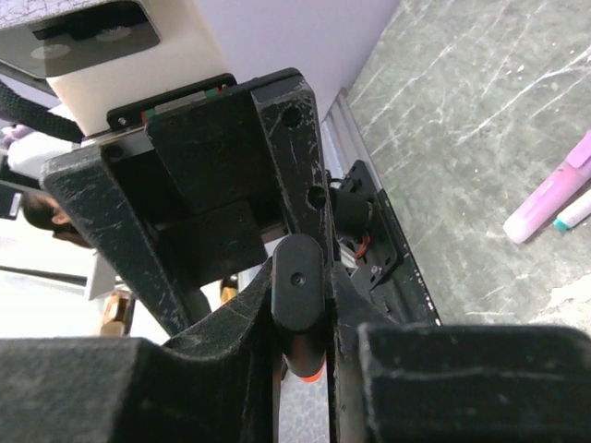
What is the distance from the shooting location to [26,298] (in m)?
3.193

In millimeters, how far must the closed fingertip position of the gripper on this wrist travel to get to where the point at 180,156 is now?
65

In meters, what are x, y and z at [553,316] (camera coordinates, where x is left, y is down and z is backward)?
(-0.192, 0.071, -0.283)

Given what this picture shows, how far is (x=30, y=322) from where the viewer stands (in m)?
3.079

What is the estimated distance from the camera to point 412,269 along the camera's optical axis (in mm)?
443

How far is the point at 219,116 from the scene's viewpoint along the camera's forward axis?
14.9 cm

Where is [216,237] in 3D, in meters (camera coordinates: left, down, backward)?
(0.035, 0.007, -0.184)

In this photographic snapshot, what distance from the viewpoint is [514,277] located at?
32.1 cm

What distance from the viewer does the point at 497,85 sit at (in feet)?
1.254

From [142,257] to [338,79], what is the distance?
63.0 centimetres

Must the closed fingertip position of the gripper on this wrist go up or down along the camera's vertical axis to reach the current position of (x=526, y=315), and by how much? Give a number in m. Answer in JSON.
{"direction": "down", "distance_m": 0.056}

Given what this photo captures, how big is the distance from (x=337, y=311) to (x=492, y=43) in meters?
0.417

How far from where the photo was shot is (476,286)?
0.356 m

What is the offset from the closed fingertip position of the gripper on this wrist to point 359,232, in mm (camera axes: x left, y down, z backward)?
(-79, -4, -369)

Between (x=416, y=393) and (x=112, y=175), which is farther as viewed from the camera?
(x=112, y=175)

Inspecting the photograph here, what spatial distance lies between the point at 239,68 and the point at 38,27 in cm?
60.1

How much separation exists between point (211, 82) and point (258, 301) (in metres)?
0.091

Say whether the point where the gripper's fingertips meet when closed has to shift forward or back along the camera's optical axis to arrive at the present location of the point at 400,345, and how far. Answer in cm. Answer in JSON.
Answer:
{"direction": "back", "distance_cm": 11.6}

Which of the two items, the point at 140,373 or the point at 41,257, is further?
the point at 41,257

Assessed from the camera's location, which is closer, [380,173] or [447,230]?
[447,230]

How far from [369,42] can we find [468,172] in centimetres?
36.9

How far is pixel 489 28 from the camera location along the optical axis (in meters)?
0.408

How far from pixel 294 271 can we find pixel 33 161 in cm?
38.7

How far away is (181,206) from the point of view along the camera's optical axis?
0.172 meters

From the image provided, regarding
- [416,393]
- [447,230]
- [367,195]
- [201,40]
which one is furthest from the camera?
[367,195]

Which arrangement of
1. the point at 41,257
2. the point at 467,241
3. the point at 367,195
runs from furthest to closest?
the point at 41,257 > the point at 367,195 > the point at 467,241

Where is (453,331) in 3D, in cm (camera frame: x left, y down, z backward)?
(-1.4, 0.9, -3.3)
